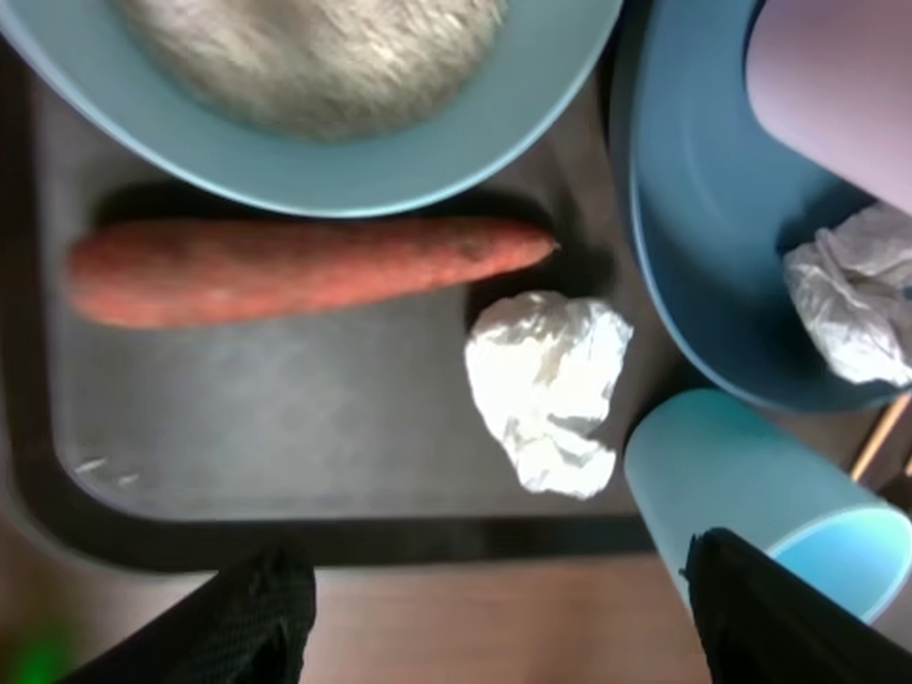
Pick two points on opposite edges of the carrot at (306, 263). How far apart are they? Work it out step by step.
Real size ≈ 12.9 cm
Edge pixels: (68, 280), (554, 247)
Size in pixels = sqrt((554 - 68)^2 + (280 - 247)^2) = 487 px
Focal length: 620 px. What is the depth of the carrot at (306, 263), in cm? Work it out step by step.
Distance = focal length * real size / size in pixels = 620 * 12.9 / 487 = 16.4 cm
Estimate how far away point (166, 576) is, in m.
0.211
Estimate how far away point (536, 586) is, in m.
0.292
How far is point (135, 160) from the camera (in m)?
0.158
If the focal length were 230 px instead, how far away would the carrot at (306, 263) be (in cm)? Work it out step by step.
Distance = focal length * real size / size in pixels = 230 * 12.9 / 487 = 6.1 cm
